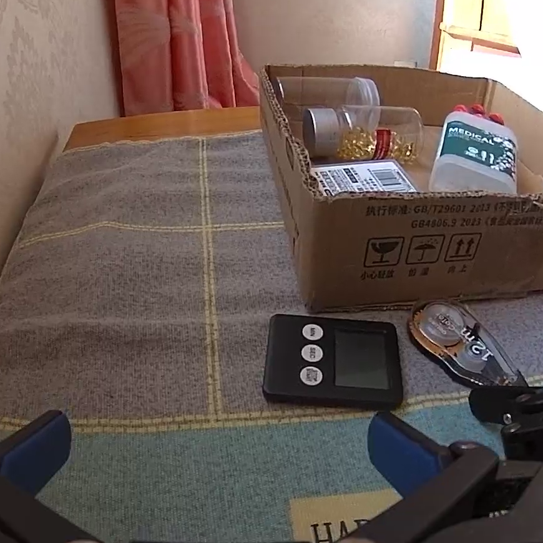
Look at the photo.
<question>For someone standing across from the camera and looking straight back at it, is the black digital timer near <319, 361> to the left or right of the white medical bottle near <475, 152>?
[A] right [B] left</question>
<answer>[A]</answer>
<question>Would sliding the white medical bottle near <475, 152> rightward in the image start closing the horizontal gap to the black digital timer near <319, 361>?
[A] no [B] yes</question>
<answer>[A]</answer>
